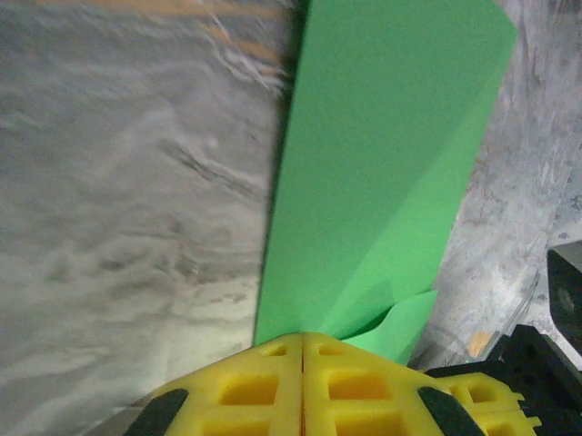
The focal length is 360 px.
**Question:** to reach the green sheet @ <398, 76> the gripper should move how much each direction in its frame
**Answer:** Right: 2.4 cm, then up: 6.5 cm, then forward: 2.6 cm

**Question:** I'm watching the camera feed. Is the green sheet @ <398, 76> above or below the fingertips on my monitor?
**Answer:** Above

